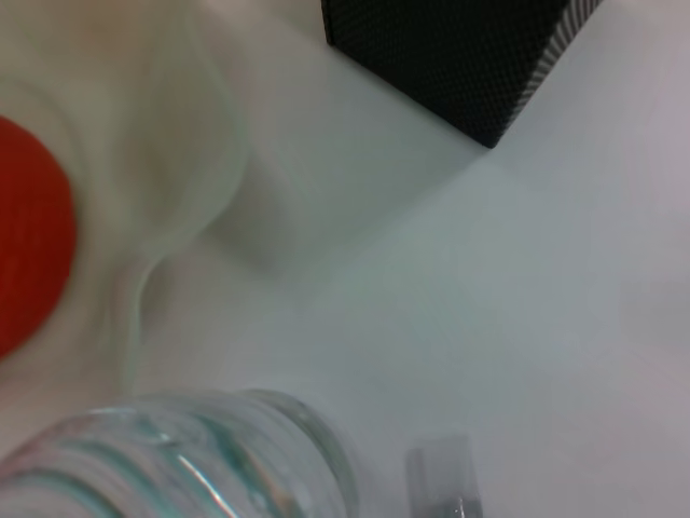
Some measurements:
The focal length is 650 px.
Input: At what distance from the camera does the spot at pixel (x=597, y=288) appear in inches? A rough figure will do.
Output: 9 inches
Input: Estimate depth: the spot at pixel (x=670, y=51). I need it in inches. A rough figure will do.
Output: 9 inches
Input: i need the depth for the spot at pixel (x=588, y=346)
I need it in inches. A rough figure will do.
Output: 8 inches
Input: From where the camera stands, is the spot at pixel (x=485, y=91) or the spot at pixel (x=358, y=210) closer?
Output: the spot at pixel (x=485, y=91)
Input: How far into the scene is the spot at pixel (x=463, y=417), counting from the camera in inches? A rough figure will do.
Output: 8 inches
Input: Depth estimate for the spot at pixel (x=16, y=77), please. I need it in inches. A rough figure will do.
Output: 9 inches
